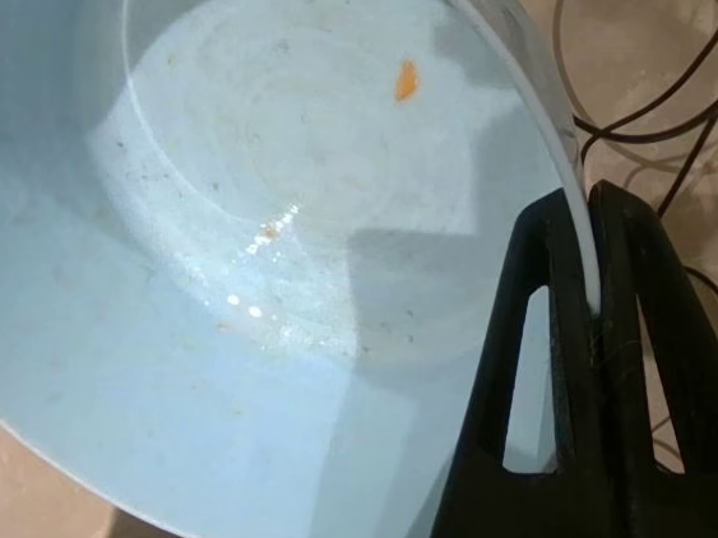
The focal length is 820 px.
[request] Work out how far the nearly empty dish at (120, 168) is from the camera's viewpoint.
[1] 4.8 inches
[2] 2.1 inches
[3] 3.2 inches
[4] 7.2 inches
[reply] [4] 7.2 inches
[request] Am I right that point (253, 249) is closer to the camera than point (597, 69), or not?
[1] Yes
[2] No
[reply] [1] Yes
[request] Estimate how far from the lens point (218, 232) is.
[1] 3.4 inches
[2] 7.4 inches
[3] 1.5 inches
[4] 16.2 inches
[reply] [2] 7.4 inches
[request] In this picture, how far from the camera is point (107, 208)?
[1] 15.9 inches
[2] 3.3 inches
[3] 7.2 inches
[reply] [3] 7.2 inches
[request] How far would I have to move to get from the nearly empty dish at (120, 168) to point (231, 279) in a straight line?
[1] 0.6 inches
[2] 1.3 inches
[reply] [2] 1.3 inches
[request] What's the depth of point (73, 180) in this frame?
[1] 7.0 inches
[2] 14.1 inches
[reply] [1] 7.0 inches
